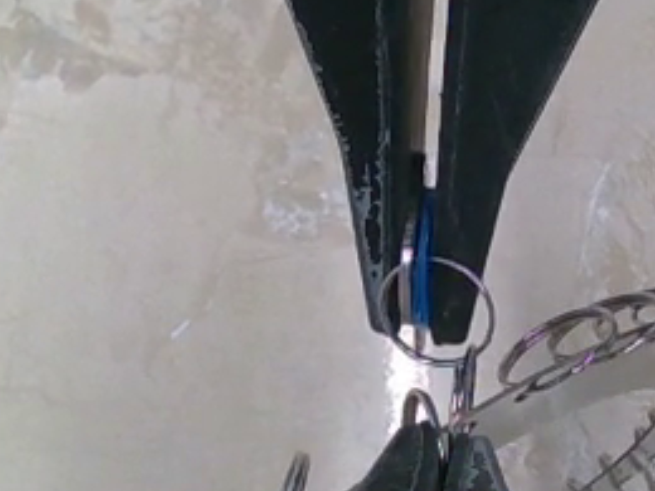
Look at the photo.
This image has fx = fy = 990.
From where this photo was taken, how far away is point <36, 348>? 38.7 cm
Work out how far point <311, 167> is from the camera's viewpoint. 39.8 cm
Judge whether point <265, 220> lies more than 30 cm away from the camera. yes
